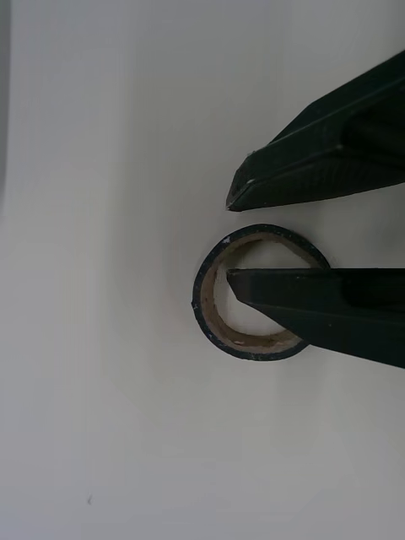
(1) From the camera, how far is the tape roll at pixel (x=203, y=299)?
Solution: 10.6 centimeters.
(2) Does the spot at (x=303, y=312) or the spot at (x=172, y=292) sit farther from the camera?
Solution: The spot at (x=172, y=292).
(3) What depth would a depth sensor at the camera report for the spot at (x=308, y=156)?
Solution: 6.3 centimeters.
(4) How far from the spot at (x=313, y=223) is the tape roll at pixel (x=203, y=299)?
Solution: 4.0 centimeters.
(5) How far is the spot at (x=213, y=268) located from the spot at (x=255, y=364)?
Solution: 3.5 centimeters.
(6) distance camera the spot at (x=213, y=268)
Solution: 10.4 centimeters.
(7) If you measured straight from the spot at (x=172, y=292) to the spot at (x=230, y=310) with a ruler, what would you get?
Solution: 2.1 centimeters.
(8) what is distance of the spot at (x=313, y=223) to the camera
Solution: 9.8 centimeters.
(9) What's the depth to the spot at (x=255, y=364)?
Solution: 10.9 centimeters.
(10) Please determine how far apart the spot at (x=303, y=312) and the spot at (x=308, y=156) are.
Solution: 3.0 centimeters.
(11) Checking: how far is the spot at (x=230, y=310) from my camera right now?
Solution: 10.9 centimeters.
